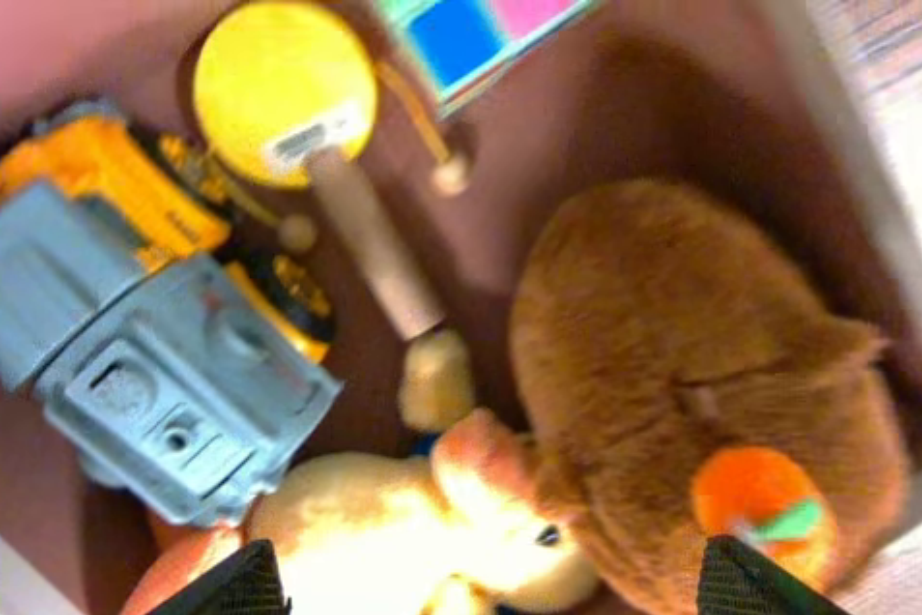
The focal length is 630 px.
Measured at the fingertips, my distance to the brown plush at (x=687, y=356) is 61 millimeters.
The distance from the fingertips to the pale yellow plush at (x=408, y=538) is 81 millimeters.
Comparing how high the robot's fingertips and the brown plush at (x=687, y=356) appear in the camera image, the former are lower.
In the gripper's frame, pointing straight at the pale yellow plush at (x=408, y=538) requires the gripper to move down.
